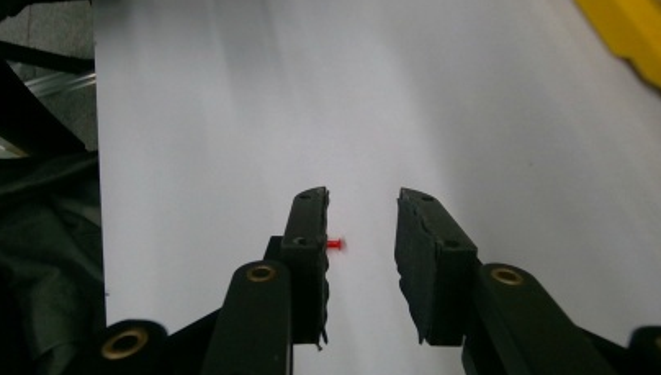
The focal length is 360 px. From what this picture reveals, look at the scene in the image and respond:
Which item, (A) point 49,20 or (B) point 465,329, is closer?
(B) point 465,329

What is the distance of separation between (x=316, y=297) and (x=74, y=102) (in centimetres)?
140.5

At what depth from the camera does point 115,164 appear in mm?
240

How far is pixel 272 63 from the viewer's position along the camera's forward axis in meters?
0.255

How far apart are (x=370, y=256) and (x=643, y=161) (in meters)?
0.155

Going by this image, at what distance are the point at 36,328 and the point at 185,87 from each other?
0.221m

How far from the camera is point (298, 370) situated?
0.180 m

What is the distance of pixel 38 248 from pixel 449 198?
333mm

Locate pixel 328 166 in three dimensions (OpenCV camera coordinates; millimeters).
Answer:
(-1, -13, 219)

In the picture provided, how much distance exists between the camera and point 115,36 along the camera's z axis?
28.3 centimetres

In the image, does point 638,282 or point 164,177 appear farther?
point 164,177

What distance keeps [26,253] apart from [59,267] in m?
0.029

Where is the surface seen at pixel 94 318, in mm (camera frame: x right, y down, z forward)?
(-200, 111, 296)

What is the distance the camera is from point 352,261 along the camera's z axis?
0.643ft

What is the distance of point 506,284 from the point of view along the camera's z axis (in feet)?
0.216

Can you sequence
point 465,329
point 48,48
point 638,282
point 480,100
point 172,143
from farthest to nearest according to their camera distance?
point 48,48
point 172,143
point 480,100
point 638,282
point 465,329

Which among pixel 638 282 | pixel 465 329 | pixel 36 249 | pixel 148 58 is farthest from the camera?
pixel 36 249

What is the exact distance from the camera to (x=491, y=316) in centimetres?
6.1

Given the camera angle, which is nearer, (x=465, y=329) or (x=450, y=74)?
(x=465, y=329)

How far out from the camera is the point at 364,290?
19.0cm

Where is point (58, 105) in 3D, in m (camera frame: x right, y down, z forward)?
(-0.900, -0.271, 1.160)

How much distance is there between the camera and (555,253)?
182 mm
